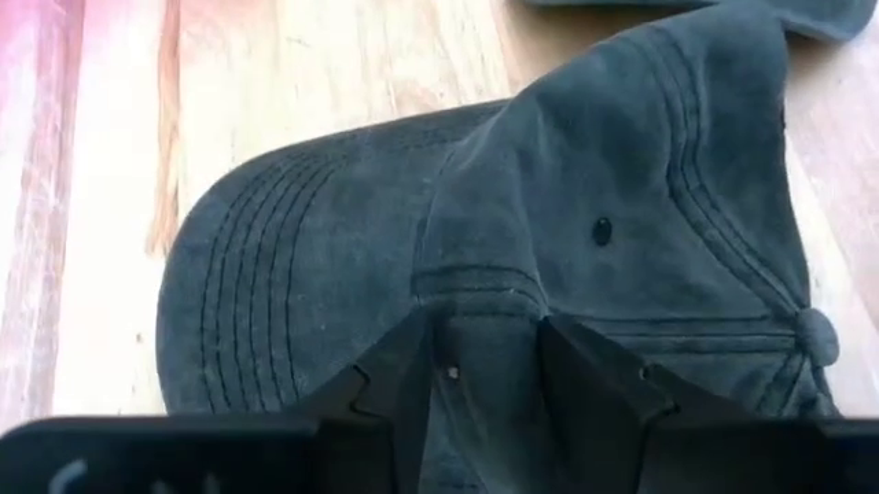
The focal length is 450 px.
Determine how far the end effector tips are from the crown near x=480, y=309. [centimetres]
about 1.2 centimetres
